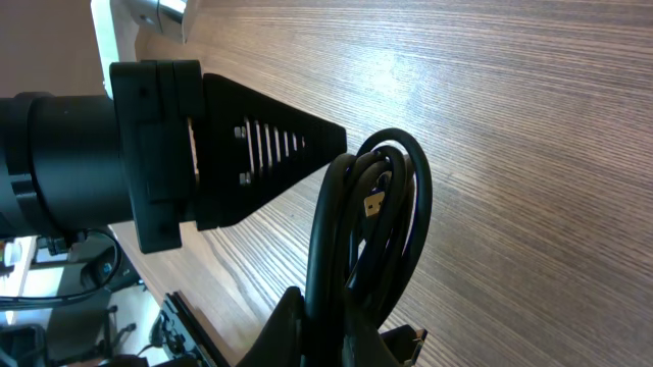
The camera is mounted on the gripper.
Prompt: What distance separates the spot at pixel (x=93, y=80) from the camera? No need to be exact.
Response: around 69 centimeters

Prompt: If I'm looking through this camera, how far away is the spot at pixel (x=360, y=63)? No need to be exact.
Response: around 37 centimeters

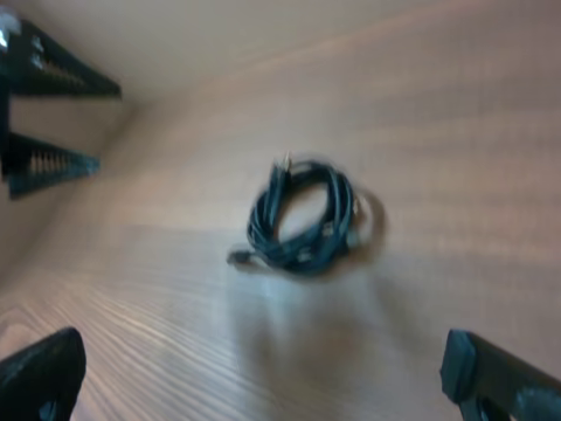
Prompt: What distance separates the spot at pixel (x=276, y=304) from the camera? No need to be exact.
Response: around 36 centimeters

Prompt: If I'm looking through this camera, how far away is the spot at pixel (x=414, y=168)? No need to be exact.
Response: around 36 centimeters

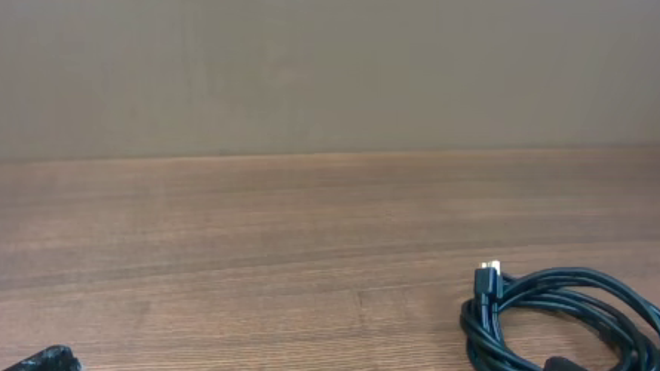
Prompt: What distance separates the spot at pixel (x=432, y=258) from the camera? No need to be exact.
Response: around 43 centimeters

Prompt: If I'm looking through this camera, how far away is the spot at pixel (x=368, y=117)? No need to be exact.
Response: around 63 centimeters

